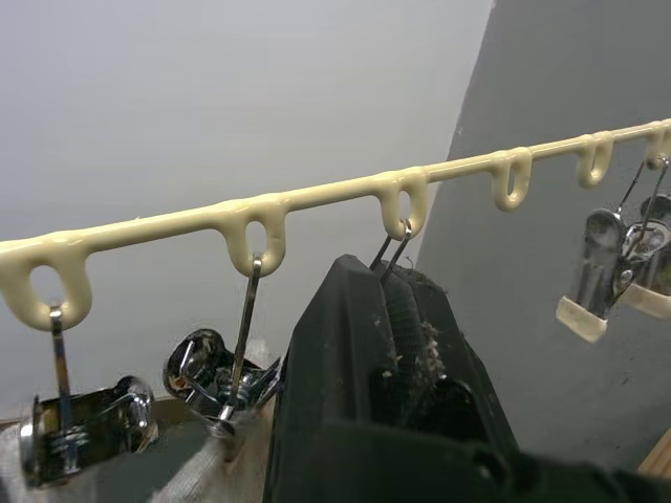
Q1. Could you estimate how far point (359, 43) is from the camera in mm?
A1. 591 mm

Q2. Estimate the depth separation of point (405, 178) relative to point (367, 348). (in mm)
A2. 41 mm

Q3. How far is point (359, 43) from point (160, 57) in mm?
A3. 269 mm

Q4. Which is closer: point (326, 473), point (395, 187)?
A4. Point (326, 473)

Q5. Point (395, 187) from point (405, 178), distance in mm?
A5. 4 mm

